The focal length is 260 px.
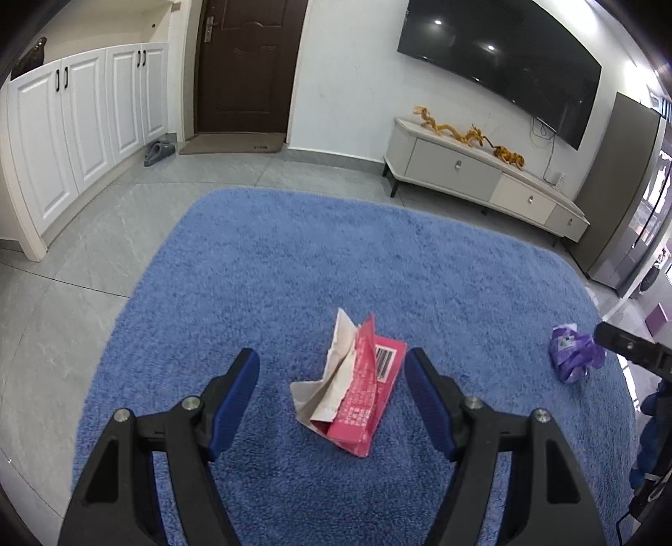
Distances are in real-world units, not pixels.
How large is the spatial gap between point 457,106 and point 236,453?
5.757ft

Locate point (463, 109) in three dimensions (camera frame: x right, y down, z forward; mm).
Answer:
(795, -1056, 1166)

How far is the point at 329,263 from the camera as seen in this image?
0.688 feet

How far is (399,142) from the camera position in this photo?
122.3 centimetres

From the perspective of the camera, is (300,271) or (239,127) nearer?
(300,271)

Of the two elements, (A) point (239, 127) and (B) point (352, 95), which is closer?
(B) point (352, 95)

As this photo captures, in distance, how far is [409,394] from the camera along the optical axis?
14.4 cm

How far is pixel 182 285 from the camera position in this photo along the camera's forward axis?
17.0 centimetres

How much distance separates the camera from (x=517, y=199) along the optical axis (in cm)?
129.2

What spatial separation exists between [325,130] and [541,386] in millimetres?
1599

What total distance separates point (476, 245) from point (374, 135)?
139.3 centimetres

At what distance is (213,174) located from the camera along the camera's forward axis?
127.0 cm

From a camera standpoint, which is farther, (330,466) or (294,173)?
(294,173)

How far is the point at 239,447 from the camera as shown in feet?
0.35

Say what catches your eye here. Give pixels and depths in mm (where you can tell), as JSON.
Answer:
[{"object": "blue rug", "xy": [336, 261], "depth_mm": 213}, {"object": "purple wrapper", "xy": [576, 353]}, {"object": "torn pink carton", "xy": [360, 395], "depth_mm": 112}, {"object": "wall screen", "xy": [504, 50]}, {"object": "low TV stand", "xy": [482, 177], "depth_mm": 1214}, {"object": "dark door", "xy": [248, 63]}]

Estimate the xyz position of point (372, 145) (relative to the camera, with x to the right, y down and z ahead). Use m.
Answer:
(0.244, -0.850, 1.427)

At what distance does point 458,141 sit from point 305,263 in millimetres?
1464

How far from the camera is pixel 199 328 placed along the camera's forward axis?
0.493 ft
